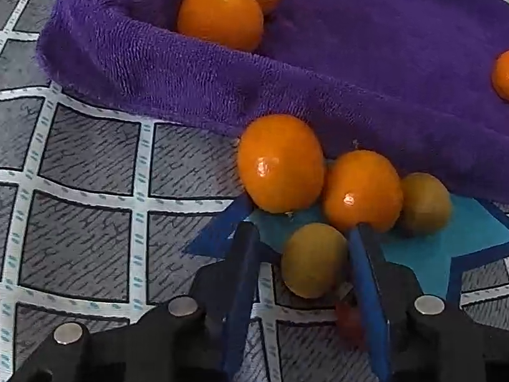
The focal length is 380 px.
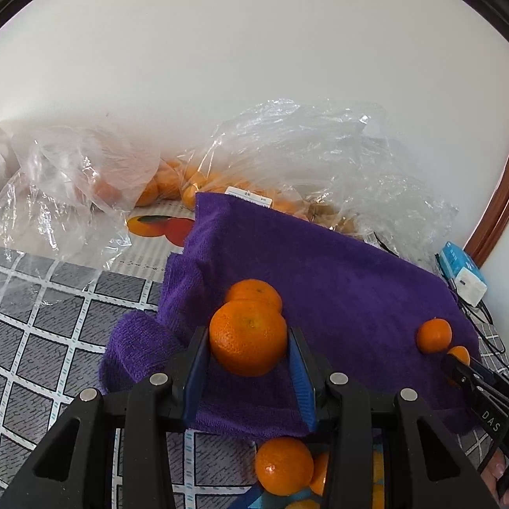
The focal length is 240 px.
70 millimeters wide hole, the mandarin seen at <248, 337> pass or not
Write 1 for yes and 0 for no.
1
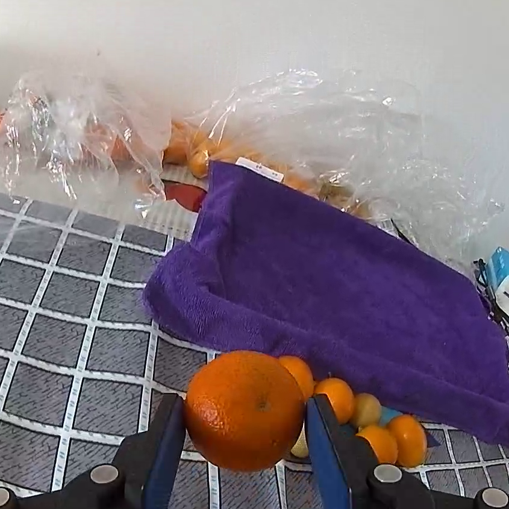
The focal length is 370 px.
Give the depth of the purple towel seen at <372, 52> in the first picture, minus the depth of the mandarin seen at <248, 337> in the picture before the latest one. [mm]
121 millimeters
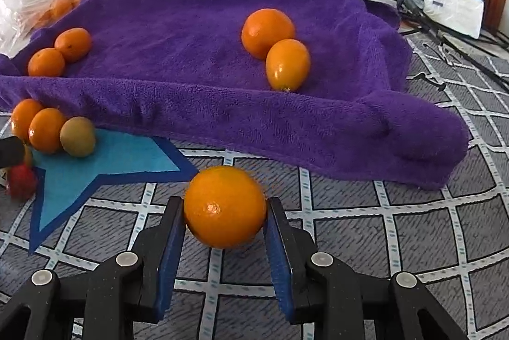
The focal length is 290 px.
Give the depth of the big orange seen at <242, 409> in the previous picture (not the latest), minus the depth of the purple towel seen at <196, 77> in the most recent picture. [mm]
-111 millimeters
